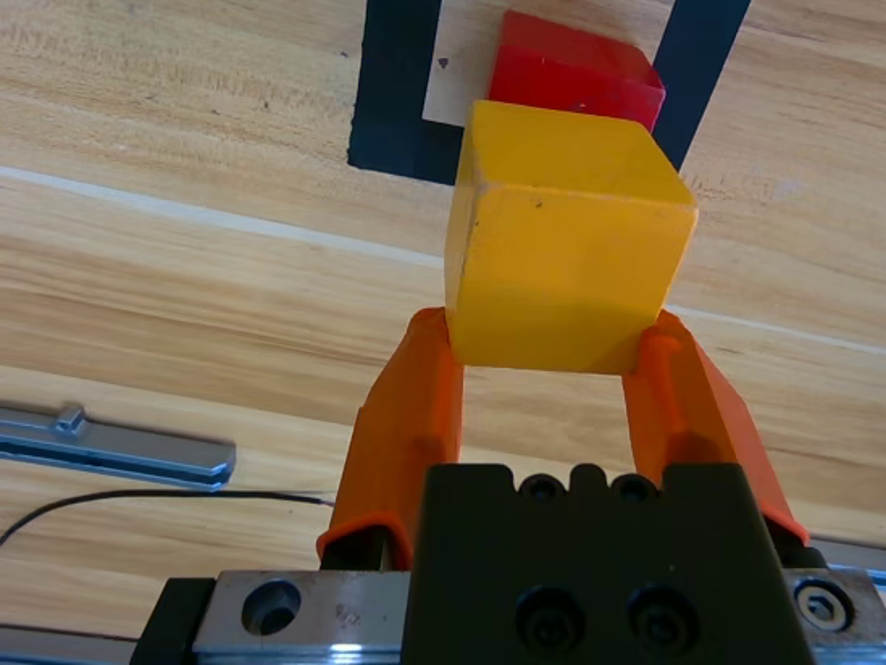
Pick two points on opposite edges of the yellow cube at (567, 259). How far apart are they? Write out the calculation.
Real span ≈ 5.3 cm
Opposite edges: (552, 370), (587, 114)
Span in pixels = sqrt((587 - 552)^2 + (370 - 114)^2) = 258 px
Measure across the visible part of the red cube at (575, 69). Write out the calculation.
Real span ≈ 3.9 cm
Opposite edges: (498, 54), (662, 88)
Span in pixels = sqrt((662 - 498)^2 + (88 - 54)^2) = 167 px
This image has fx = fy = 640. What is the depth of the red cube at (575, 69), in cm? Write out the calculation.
Distance = focal length * real span / span in pixels = 640 * 3.9 / 167 = 14.9 cm
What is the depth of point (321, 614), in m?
0.075
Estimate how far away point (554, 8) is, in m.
0.173
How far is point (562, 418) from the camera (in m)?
0.263
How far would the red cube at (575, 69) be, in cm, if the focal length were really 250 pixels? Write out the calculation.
Distance = focal length * real span / span in pixels = 250 * 3.9 / 167 = 5.8 cm
